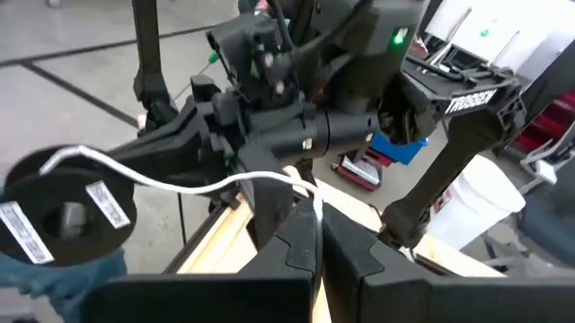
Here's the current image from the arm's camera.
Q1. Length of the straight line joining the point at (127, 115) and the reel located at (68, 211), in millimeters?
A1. approx. 1976 millimeters

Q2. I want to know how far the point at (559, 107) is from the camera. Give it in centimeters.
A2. approx. 328.9 centimeters

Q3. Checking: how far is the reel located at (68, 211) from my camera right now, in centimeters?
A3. approx. 16.5 centimeters

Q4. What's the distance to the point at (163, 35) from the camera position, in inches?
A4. approx. 117.0 inches

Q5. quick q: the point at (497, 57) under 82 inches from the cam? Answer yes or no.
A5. no

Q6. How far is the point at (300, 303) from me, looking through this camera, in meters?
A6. approx. 0.036 meters

